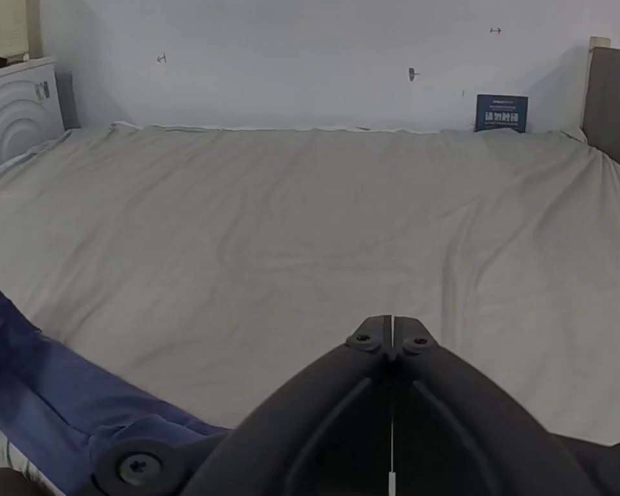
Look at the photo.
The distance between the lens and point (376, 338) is 10.3 centimetres.
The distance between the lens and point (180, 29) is 119.3 centimetres.
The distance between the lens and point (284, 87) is 120.1 centimetres.
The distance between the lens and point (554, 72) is 89.3 centimetres.
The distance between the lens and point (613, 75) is 64.0 centimetres.
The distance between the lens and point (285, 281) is 50.2 centimetres.
